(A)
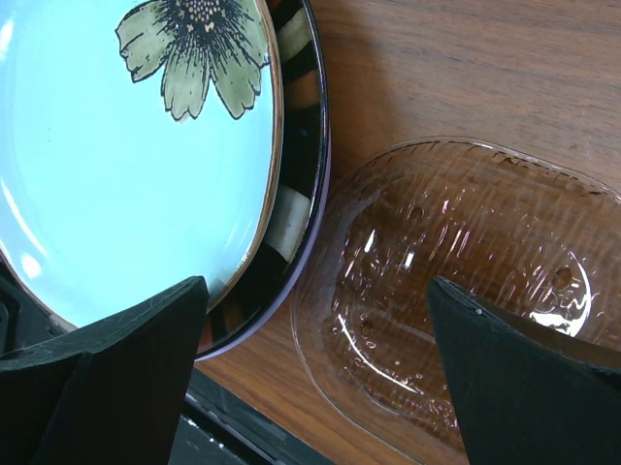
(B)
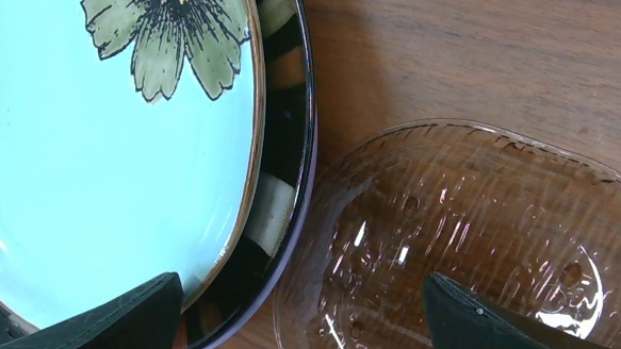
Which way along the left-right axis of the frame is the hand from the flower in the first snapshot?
right
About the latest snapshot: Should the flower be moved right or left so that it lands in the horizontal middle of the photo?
right
